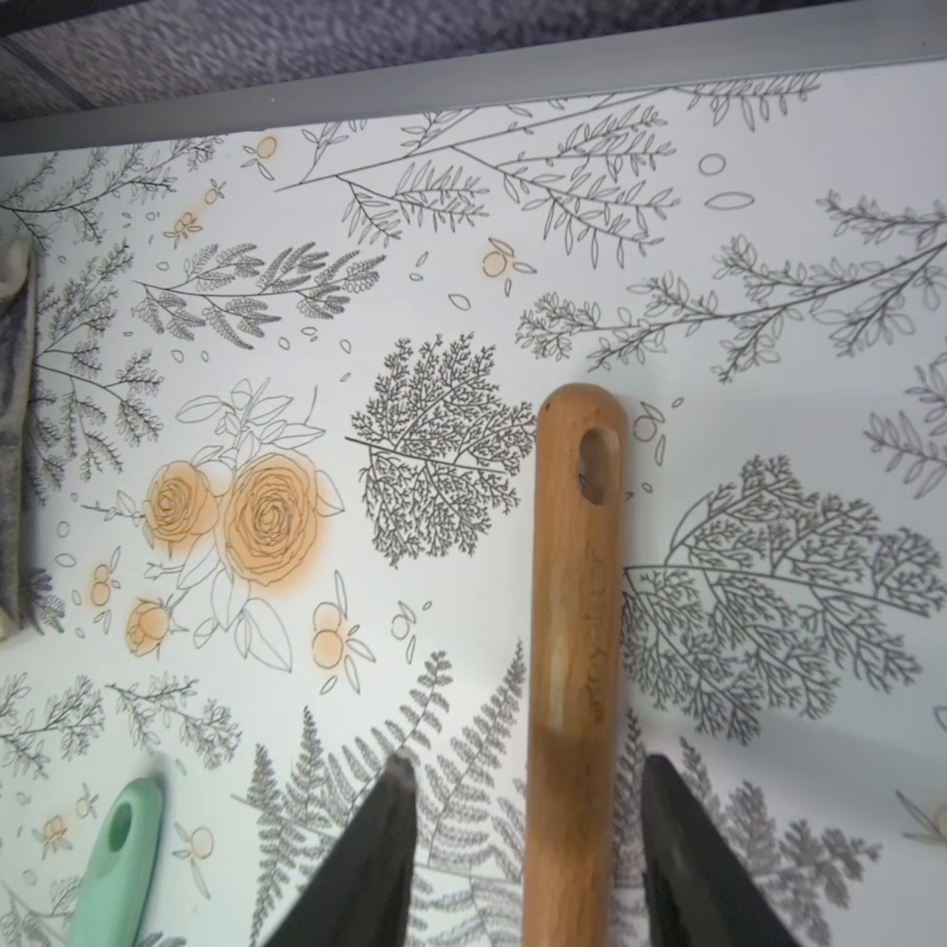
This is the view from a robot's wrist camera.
[request] Is the light wooden handle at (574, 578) on the gripper's right or left side?
[reply] right
[request] If I'm looking through this camera, how far away is the light wooden handle? Round it.
[reply] 4 in
